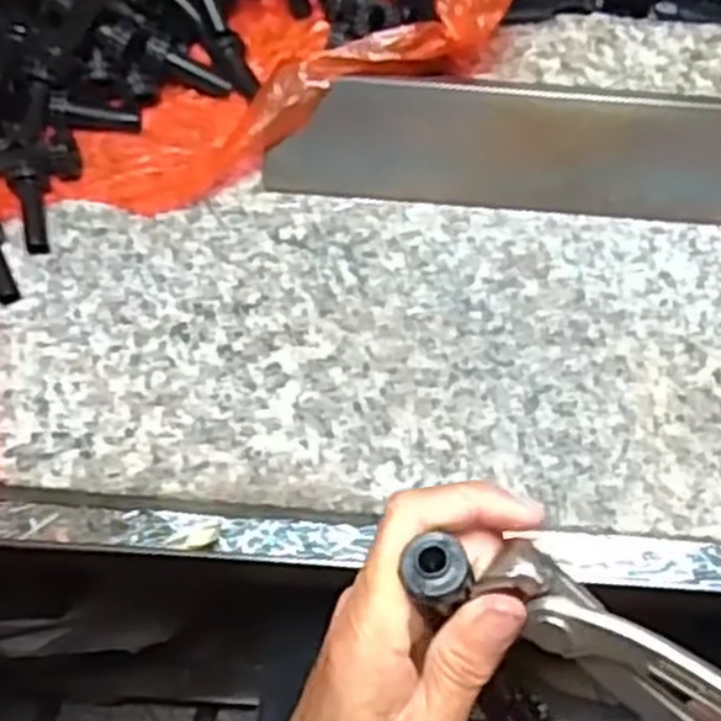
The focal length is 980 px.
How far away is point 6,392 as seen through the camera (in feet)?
1.379

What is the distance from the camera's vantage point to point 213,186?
45.9 centimetres

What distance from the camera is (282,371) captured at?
16.49 inches

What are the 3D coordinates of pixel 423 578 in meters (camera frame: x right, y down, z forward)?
(0.017, 0.060, 0.263)

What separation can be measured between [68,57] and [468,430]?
0.785ft

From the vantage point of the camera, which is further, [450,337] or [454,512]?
[450,337]

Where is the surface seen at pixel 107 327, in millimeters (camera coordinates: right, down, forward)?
(-107, -12, 432)

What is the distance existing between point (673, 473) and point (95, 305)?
0.255 metres

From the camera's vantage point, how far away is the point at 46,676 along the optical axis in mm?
1053

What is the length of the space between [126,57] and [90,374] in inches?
5.60

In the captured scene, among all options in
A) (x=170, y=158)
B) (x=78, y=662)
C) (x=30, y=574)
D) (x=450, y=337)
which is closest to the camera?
(x=450, y=337)

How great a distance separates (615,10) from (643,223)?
125mm

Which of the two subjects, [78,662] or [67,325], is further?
[78,662]

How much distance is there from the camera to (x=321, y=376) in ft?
1.368

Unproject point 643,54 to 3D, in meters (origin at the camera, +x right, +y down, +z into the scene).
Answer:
(0.136, -0.144, 0.481)

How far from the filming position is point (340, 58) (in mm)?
439

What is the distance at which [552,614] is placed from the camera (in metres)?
0.267

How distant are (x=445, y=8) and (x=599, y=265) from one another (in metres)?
0.126

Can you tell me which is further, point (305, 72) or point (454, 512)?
point (305, 72)

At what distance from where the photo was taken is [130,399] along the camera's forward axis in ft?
1.367

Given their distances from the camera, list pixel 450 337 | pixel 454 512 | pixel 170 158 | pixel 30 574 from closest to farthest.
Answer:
pixel 454 512 → pixel 450 337 → pixel 170 158 → pixel 30 574

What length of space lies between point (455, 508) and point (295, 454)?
139 millimetres

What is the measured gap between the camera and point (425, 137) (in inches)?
17.62
